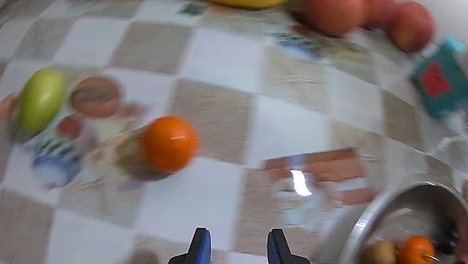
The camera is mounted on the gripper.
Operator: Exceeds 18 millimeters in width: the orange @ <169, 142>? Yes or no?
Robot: Yes
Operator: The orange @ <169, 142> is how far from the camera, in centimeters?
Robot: Approximately 14.6 centimeters.
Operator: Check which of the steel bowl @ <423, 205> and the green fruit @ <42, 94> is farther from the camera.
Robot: The steel bowl lies farther out.
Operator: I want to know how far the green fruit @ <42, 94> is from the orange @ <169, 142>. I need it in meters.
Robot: Roughly 0.112 meters.
